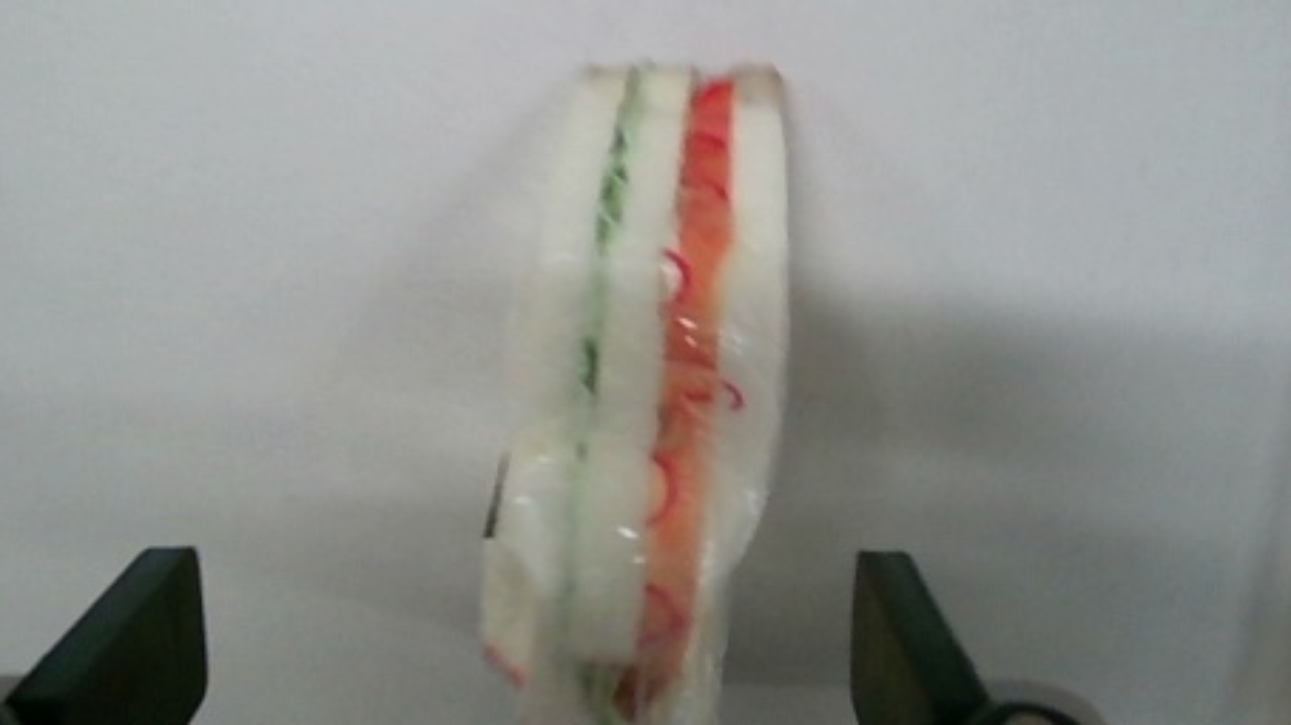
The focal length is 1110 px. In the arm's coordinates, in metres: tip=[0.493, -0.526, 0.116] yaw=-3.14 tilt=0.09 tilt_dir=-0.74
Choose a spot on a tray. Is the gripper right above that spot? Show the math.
Tray: pixel (132, 86)
Going straight down, the gripper lands at: (559, 497)
Gap right in the image ≈ -0.114 m
Gap up in the image ≈ 0.073 m
Image right, in the arm's axes = (cos(yaw), sin(yaw)) = (cos(-3.14), sin(-3.14)) = (-1.000, -0.002)
Image up, in the arm's axes = (-sin(yaw), cos(yaw)) = (0.002, -1.000)
Move = gap right × image right + gap up × image up = -0.114 × (-1.000, -0.002) + 0.073 × (0.002, -1.000) = (0.114, -0.073) m
Target = tip + move = (0.493, -0.526) + (0.114, -0.073) = (0.607, -0.599) m
Length of the move = √(0.114² + (-0.073)²) = 0.135 m
Lined up (within 0.02 m)? 0.135 ≥ 0.02, so no
